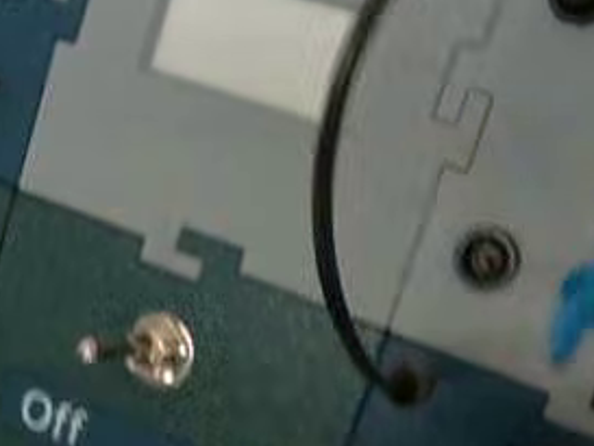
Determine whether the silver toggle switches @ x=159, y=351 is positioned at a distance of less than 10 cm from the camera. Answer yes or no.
No

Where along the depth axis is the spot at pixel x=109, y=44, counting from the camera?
22.4 cm

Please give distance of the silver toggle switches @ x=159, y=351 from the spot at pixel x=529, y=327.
8.3 cm

